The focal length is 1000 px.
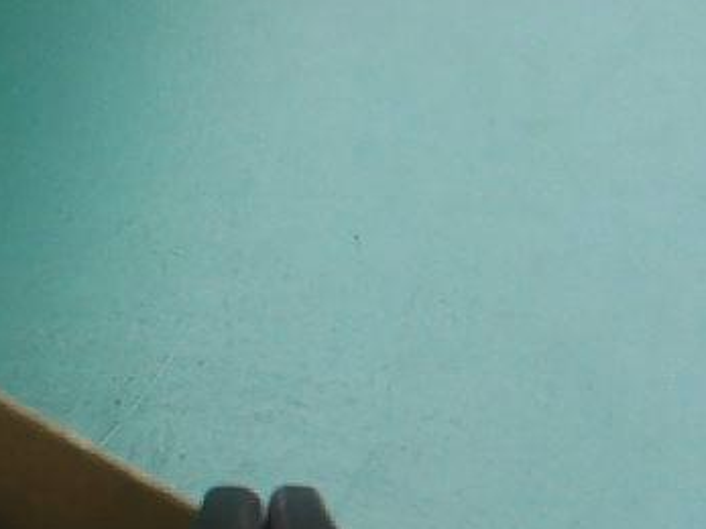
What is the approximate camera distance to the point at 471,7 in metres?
0.476

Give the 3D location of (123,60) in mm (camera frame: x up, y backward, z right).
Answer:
(88, -426, -98)

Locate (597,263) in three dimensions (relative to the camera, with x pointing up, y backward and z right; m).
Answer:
(0.000, -0.424, 0.099)

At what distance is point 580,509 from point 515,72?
7.75 inches

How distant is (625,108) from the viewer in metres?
0.465

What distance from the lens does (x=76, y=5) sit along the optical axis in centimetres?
43.5

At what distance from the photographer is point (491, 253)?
0.416 meters

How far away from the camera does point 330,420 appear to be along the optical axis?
0.370 metres

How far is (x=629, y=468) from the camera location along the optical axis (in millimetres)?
384

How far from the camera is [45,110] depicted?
40.7 centimetres

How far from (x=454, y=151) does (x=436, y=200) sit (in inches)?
1.06

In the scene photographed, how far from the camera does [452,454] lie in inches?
14.68

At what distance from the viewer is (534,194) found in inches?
17.09

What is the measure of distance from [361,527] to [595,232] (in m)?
0.162

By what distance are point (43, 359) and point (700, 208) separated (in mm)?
280

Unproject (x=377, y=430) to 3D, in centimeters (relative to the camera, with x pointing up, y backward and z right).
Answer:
(-6.1, -37.2, 0.9)

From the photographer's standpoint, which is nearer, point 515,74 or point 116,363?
point 116,363

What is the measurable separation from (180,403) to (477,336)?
0.390 feet

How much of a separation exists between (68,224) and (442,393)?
0.521 feet
